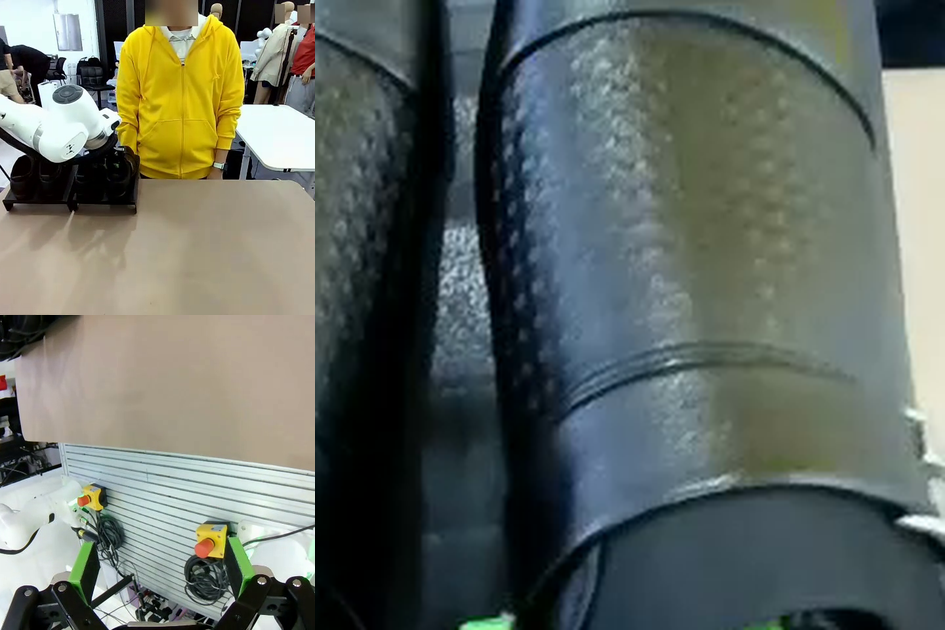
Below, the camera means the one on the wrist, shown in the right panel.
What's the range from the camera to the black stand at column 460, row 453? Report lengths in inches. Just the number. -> 9.0
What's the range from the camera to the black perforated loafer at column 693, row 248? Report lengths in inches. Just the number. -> 5.8
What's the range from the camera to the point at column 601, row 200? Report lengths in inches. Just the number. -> 6.1
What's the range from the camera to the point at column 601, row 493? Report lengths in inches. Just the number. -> 4.9
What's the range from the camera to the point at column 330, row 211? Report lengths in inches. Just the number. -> 6.9
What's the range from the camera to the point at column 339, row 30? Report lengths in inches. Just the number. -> 7.4
